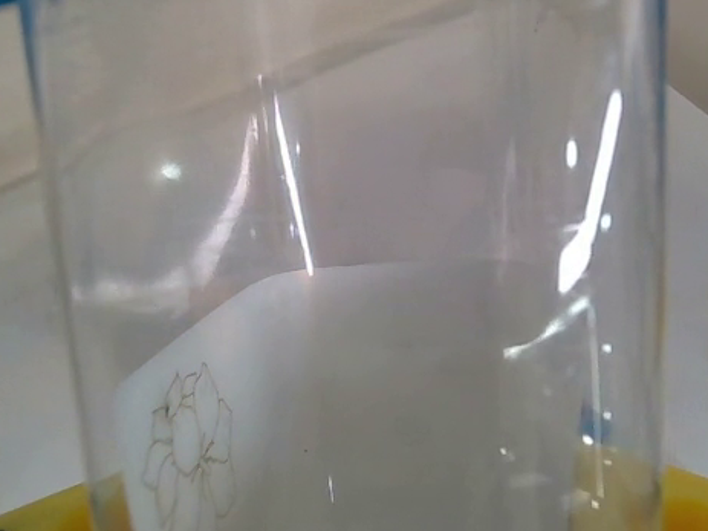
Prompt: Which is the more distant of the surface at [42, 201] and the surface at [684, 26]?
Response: the surface at [684, 26]

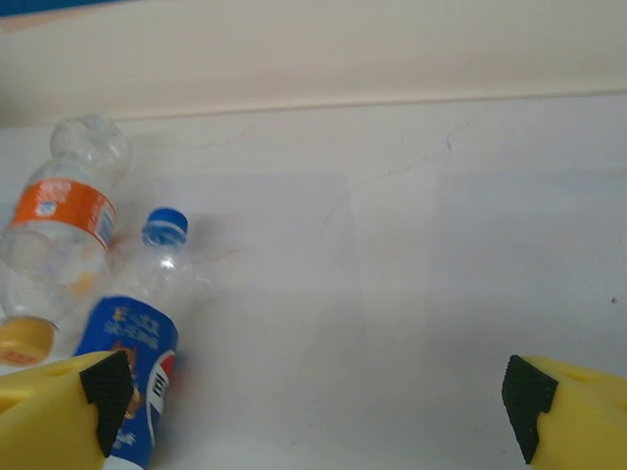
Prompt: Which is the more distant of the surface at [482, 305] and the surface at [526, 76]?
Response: the surface at [526, 76]

